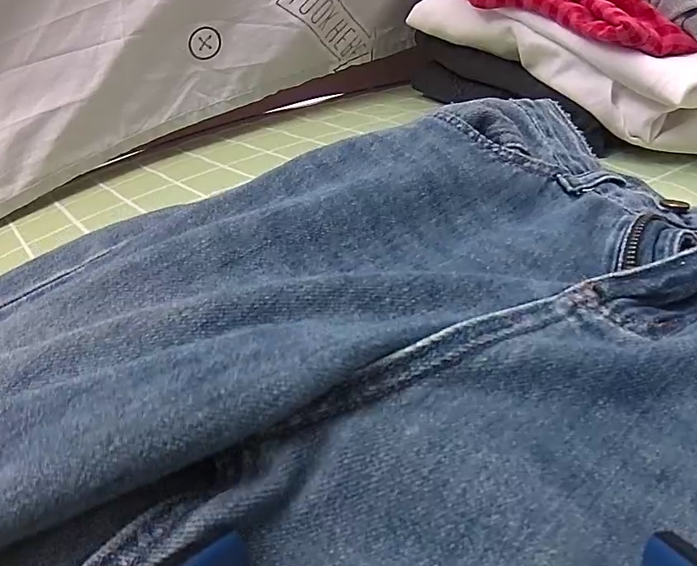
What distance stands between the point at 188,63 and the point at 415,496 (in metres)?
0.421

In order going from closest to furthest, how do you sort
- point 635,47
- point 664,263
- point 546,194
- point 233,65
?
point 664,263
point 546,194
point 635,47
point 233,65

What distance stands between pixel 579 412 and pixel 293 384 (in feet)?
0.263

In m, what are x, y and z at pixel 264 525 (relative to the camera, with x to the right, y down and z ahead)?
(-0.022, 0.060, 0.145)

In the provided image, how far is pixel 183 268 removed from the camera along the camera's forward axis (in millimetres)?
218

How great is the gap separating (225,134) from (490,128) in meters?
0.282

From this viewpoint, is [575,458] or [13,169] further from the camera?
[13,169]

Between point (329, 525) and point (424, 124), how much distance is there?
22.1cm

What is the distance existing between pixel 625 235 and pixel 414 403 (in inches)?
5.54

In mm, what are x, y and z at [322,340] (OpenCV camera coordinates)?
(-7, 16, 172)

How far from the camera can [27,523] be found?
126 millimetres

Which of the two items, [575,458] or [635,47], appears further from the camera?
[635,47]

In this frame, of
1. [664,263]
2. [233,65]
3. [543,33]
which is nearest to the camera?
[664,263]

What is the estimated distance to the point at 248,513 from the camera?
0.471 ft

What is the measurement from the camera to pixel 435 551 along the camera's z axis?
0.435 feet

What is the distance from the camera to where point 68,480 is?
13.1 centimetres

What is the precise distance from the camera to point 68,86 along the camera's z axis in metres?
0.411

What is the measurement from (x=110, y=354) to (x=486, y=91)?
42.6 cm

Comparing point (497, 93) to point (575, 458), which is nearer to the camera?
point (575, 458)

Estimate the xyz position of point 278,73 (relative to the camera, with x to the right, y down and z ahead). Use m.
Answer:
(-0.064, -0.183, 0.515)

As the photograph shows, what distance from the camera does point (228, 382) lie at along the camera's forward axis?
156mm

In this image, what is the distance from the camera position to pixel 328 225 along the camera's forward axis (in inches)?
9.55

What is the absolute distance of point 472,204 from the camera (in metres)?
0.270
